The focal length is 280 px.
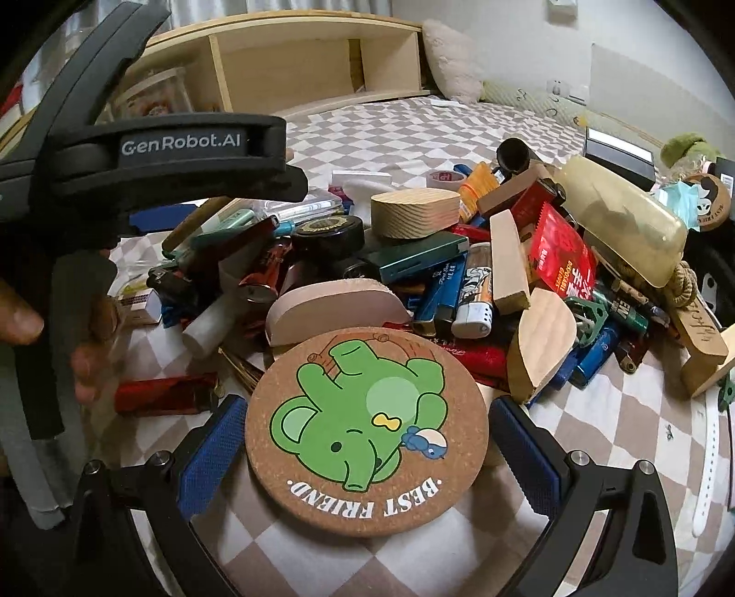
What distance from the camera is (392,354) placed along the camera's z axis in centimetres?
12.4

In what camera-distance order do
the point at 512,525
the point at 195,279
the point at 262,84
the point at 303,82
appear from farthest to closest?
1. the point at 303,82
2. the point at 262,84
3. the point at 195,279
4. the point at 512,525

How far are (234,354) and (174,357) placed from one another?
0.157ft

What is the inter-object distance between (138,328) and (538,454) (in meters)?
0.244

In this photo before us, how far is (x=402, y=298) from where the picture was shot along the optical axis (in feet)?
0.555

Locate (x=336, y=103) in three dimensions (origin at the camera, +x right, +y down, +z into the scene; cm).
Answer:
(-8.7, -53.9, 56.5)

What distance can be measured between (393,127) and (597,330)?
0.504 metres

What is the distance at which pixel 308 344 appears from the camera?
0.421 feet

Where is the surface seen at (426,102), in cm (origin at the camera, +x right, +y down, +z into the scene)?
(16.4, -61.9, 63.9)

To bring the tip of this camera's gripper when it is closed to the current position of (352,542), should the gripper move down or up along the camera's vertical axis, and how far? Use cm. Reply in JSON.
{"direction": "down", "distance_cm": 5.3}

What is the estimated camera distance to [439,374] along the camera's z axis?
0.378 ft

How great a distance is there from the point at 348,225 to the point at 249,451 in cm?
13.6

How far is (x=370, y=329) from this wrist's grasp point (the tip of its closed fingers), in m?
0.031

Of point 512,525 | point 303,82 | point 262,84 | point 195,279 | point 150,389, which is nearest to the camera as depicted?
point 512,525

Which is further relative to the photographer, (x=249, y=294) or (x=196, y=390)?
(x=249, y=294)

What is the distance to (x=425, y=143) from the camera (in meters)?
0.400

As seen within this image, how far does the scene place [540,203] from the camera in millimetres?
162

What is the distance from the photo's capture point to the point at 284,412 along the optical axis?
10.2 cm

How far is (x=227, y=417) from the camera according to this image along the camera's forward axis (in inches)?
3.38

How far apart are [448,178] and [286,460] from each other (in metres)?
0.297

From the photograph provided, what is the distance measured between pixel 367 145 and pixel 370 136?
0.181 ft

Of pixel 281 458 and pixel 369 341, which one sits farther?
pixel 369 341

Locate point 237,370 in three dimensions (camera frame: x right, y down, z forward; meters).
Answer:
(-0.072, 0.029, 0.140)

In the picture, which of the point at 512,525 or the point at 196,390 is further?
the point at 196,390

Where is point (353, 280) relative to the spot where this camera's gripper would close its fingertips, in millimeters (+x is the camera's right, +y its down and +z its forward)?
(-10, -55, 18)

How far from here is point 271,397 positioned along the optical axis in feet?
0.350

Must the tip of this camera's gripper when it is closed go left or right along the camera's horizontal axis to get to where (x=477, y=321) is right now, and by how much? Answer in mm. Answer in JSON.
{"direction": "right", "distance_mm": 48}
